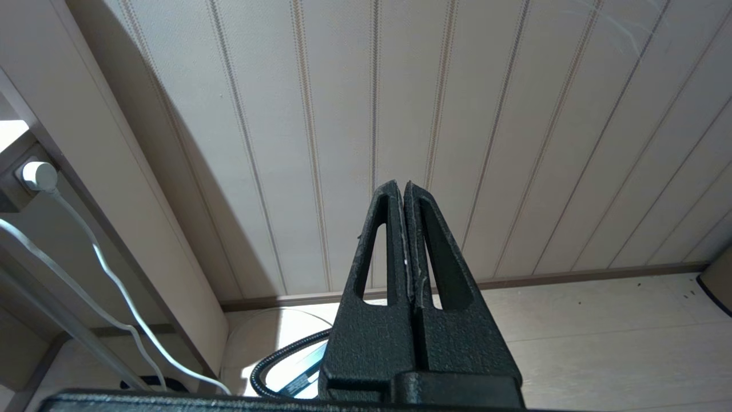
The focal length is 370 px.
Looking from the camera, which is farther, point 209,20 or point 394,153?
point 394,153

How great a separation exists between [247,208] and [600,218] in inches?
31.70

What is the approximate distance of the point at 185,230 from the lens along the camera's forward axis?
2.745ft

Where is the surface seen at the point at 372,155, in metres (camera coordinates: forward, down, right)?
(0.709, -0.099, 0.010)

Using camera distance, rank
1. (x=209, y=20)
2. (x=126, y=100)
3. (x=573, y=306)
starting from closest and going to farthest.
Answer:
(x=209, y=20) < (x=126, y=100) < (x=573, y=306)

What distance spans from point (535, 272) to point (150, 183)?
0.943 m

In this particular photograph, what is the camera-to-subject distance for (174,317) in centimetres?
73.2

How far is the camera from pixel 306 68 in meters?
0.590

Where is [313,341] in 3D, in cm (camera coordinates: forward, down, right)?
(96.1, 35.3, -14.1)

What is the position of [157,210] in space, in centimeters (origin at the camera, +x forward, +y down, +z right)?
(70.1, 0.8, -40.0)

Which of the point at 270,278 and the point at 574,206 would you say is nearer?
the point at 574,206

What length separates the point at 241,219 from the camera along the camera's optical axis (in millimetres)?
820

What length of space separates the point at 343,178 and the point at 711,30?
2.115ft

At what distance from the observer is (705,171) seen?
76.6 centimetres

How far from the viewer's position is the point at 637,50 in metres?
0.583

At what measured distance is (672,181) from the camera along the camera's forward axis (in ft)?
2.562

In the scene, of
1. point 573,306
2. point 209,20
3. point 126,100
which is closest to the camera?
point 209,20

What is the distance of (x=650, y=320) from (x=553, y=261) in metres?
0.343

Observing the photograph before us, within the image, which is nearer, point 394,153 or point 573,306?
point 394,153

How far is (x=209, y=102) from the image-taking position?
2.052 ft

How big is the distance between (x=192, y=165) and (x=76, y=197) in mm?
225

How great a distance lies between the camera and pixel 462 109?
64.6cm

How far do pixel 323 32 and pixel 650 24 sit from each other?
500mm
